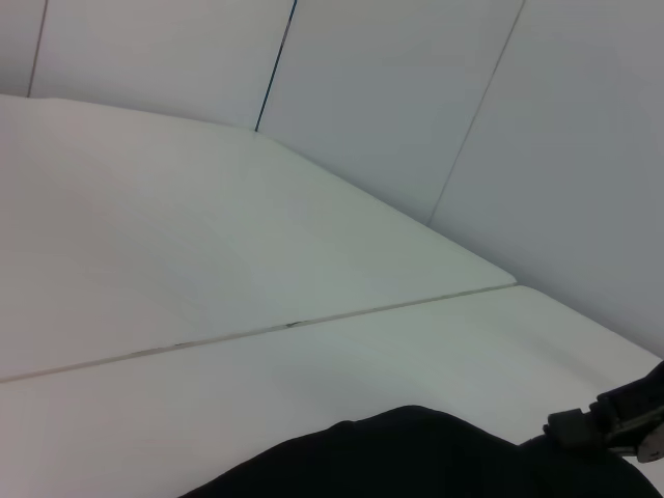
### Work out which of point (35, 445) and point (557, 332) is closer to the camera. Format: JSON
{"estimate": "point (35, 445)"}

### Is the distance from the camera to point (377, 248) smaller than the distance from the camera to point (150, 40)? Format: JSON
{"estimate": true}

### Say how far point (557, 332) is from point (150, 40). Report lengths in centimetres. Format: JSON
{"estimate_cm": 68.8}

